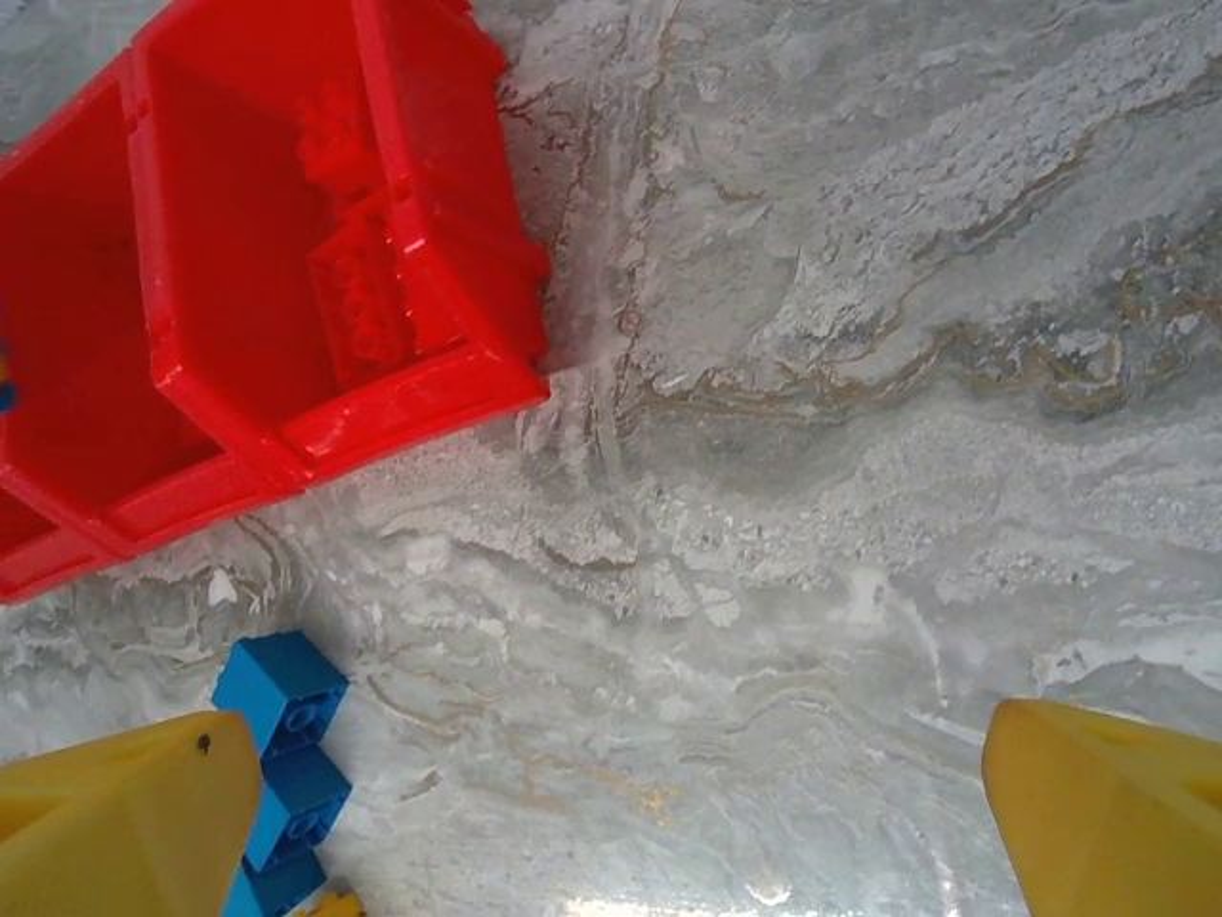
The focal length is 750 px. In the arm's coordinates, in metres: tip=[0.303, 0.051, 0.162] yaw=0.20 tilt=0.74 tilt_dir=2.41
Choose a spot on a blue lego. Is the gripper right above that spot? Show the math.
Blue lego: pixel (302, 879)
Going straight down, the gripper lands at: (856, 629)
Offset right in the image ≈ -0.229 m
Offset up in the image ≈ -0.109 m
Image right, in the arm's axes = (cos(yaw), sin(yaw)) = (cos(0.20), sin(0.20)) = (0.980, 0.199)
Image up, in the arm's axes = (-sin(yaw), cos(yaw)) = (-0.199, 0.980)
Move = offset right * image right + offset up * image up = -0.229 * (0.980, 0.199) + (-0.109) * (-0.199, 0.980) = (-0.203, -0.152) m
New position = tip + move = (0.303, 0.051) + (-0.203, -0.152) = (0.100, -0.101) m
Distance to move = sqrt((-0.203)^2 + (-0.152)^2) = 0.254 m
Lined up (within 0.02 m)? 0.254 >= 0.02, so no
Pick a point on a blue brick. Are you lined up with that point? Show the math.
Blue brick: pixel (277, 679)
Going straight down, the gripper lands at: (856, 629)
Offset right in the image ≈ -0.222 m
Offset up in the image ≈ -0.023 m
Image right, in the arm's axes = (cos(yaw), sin(yaw)) = (cos(0.20), sin(0.20)) = (0.980, 0.199)
Image up, in the arm's axes = (-sin(yaw), cos(yaw)) = (-0.199, 0.980)
Move = offset right * image right + offset up * image up = -0.222 * (0.980, 0.199) + (-0.023) * (-0.199, 0.980) = (-0.213, -0.067) m
New position = tip + move = (0.303, 0.051) + (-0.213, -0.067) = (0.090, -0.016) m
Distance to move = sqrt((-0.213)^2 + (-0.067)^2) = 0.223 m
Lined up (within 0.02 m)? 0.223 >= 0.02, so no
